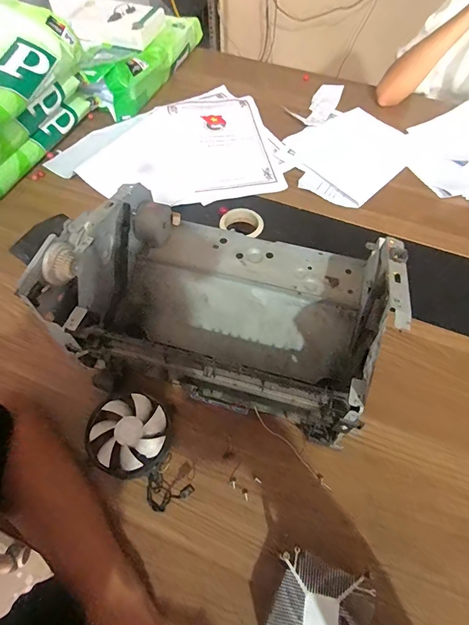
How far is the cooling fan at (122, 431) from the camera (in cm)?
43.1
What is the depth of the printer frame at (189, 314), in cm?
41.2
